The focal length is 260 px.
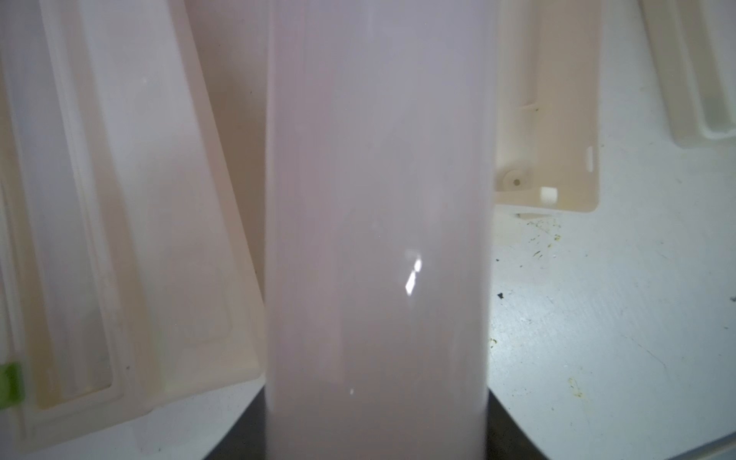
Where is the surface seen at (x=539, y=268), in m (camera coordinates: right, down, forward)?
(0.130, 0.030, 0.194)

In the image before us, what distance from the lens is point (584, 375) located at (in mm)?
187

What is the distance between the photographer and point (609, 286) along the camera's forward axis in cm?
18.9

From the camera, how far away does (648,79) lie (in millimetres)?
193

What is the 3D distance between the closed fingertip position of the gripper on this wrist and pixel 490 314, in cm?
13.7

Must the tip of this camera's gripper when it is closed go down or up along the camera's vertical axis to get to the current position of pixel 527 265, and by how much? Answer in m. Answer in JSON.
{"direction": "up", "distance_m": 0.022}

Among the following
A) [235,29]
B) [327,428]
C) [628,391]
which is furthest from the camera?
[235,29]

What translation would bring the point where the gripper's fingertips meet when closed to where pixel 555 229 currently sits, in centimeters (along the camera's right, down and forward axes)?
(14.1, -4.8, 9.9)

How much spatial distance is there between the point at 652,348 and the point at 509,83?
0.692ft

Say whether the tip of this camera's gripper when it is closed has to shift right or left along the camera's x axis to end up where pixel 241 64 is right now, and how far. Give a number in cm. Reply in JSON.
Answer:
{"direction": "left", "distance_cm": 10.9}

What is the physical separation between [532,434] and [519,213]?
0.503 ft

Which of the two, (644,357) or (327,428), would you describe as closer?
(327,428)

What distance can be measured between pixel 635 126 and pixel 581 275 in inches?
4.44

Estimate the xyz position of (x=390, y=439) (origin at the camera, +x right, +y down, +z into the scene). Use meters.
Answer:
(0.005, 0.047, 0.060)

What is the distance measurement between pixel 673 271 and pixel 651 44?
161 mm

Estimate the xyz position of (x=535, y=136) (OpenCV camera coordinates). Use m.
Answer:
(0.129, -0.065, 0.198)

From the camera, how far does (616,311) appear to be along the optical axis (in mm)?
188

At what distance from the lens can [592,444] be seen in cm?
18.4

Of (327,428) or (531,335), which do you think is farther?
(531,335)

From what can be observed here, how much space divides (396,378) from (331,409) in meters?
0.017

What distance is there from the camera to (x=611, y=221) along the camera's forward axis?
19.1 centimetres

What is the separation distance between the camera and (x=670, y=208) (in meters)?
0.188

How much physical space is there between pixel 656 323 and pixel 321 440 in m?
0.253

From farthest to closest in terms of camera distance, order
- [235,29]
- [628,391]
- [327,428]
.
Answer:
[235,29], [628,391], [327,428]

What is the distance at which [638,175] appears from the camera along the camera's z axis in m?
0.191

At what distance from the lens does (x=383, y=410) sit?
0.204 ft

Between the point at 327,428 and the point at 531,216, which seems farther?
the point at 531,216
